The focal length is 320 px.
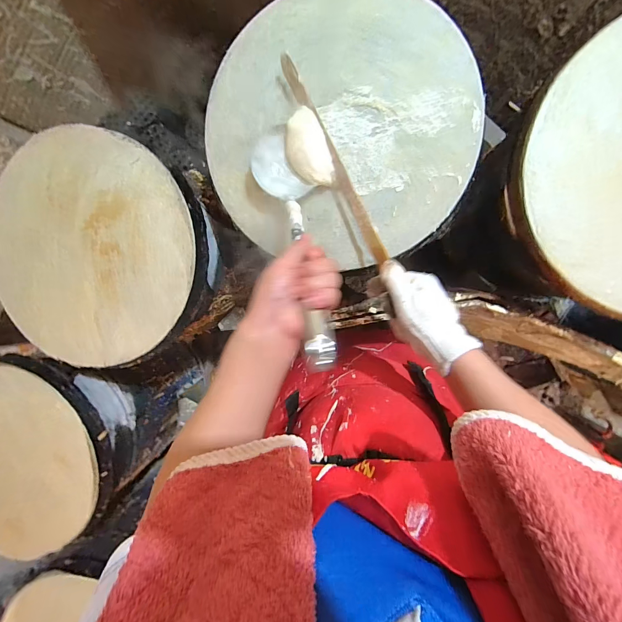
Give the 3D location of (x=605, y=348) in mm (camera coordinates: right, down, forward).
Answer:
(482, 61, 515)

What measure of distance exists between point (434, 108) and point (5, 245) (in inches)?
28.15

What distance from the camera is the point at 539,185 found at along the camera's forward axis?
41.1cm

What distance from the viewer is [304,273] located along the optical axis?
293mm

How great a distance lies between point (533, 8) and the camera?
0.703m

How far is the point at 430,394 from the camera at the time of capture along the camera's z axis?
1.616ft

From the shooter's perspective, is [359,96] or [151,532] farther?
[359,96]

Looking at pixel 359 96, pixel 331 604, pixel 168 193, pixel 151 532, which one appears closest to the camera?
pixel 331 604

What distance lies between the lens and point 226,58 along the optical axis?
0.455 m

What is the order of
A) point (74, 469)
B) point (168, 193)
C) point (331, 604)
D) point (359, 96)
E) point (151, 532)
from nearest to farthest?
point (331, 604)
point (151, 532)
point (359, 96)
point (168, 193)
point (74, 469)

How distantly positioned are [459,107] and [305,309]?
36.2 cm

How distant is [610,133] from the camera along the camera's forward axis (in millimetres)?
391

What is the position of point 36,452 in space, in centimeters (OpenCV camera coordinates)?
(-50.7, 26.1, 58.3)

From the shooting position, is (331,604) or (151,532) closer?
(331,604)

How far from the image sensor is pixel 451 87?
418mm

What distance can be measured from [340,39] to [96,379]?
0.739 meters

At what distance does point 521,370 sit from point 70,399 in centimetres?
148.6

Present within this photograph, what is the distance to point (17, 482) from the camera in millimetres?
600

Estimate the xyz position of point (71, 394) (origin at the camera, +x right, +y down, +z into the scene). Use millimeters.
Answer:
(-437, 152, 575)

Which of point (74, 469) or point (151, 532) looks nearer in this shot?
point (151, 532)

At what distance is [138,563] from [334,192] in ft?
1.394

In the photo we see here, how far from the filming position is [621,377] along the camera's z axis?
570 mm

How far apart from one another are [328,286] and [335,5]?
0.409 meters
